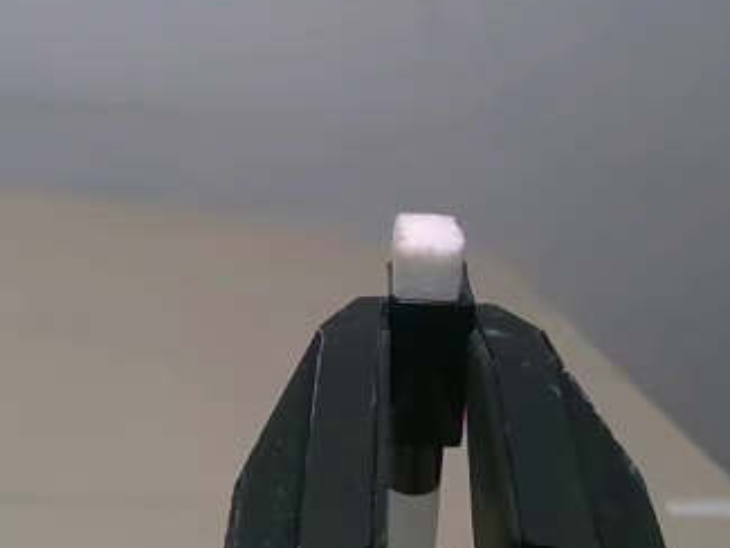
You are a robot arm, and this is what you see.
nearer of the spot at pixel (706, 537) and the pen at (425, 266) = the pen at (425, 266)
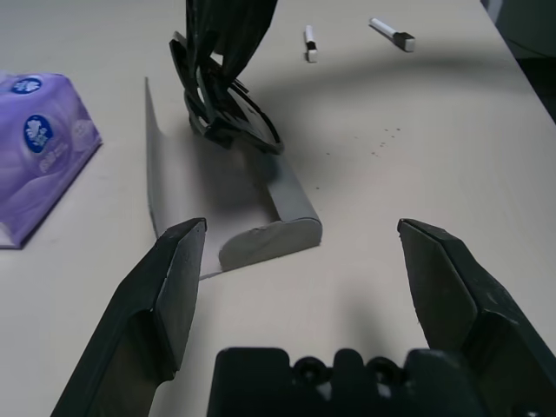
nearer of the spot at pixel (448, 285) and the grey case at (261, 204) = the spot at pixel (448, 285)
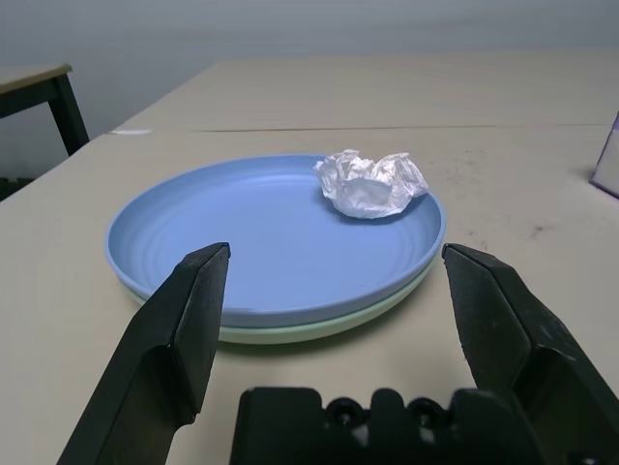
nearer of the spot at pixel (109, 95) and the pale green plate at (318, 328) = the pale green plate at (318, 328)
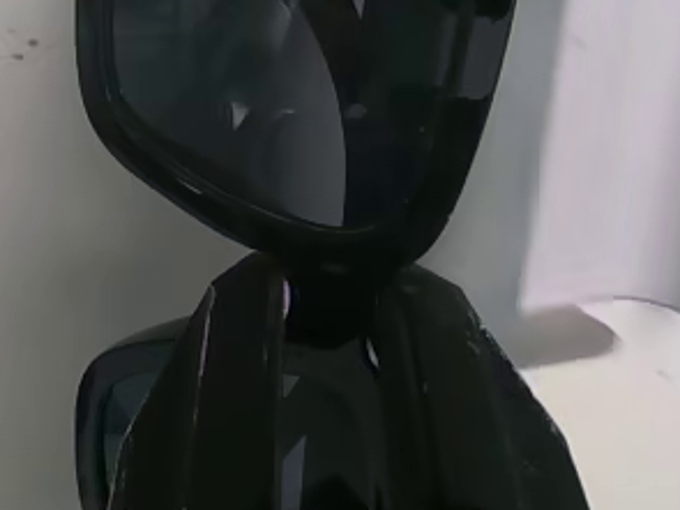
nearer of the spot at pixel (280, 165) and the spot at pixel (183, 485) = the spot at pixel (183, 485)
